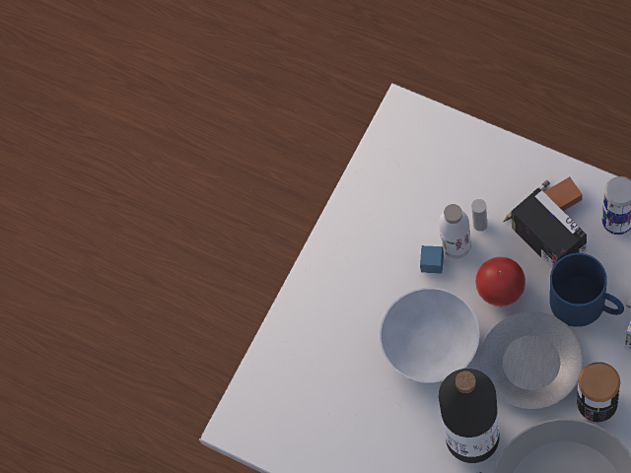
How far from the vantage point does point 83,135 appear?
429.8 cm

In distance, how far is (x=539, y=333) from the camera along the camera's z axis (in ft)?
10.423

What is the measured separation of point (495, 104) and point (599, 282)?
3.635 ft

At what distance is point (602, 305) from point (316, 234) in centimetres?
50.5

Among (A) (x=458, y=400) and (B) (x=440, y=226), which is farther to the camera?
(B) (x=440, y=226)

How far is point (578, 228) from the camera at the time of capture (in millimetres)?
3159

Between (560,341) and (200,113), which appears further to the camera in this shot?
(200,113)

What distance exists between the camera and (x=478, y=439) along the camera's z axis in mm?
2992

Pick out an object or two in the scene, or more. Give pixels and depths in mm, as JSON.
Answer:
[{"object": "cube", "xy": [431, 259], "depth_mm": 3214}, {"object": "can", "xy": [597, 391], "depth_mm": 3010}]

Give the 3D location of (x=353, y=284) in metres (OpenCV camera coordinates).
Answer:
(0.064, 0.081, 3.252)

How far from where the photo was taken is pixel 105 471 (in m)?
4.004

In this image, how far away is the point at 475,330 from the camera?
124.14 inches

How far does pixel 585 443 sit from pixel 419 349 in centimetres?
31.5

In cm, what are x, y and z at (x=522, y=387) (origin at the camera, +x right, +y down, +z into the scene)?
(33.9, 24.9, 314.8)

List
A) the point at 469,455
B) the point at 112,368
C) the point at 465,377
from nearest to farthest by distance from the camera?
the point at 465,377, the point at 469,455, the point at 112,368

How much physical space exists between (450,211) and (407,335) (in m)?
0.230

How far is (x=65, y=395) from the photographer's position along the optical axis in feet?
13.369

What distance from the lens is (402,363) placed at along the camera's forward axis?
10.414 feet
